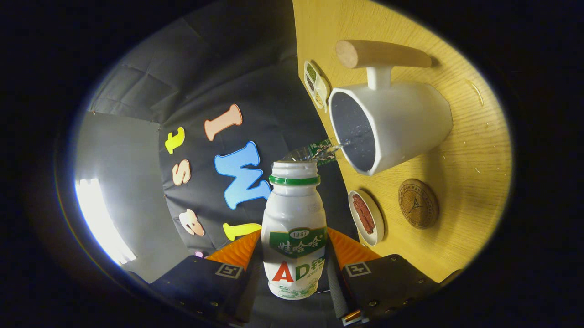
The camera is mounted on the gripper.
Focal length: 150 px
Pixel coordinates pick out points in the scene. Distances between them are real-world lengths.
How far is the spot at (x=336, y=269) located from the spot at (x=293, y=220)? A rough figure will do. -> 5 centimeters.
Please determine how far apart the bottle at (x=294, y=228) and the spot at (x=293, y=177) are. A rough figure will do. -> 4 centimeters.
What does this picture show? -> A wide-angle view shows a gripper around a white bottle with a green band, with colourful letters on a dark cloth to the left and a white cup with a wooden handle on a wood-grain surface to the right.
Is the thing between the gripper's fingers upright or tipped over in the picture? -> It appears upright in the picture.
What depth would a depth sensor at the camera report for the spot at (x=188, y=216)? A rough figure will do. -> 83 centimeters.
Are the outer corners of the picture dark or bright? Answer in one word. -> Dark
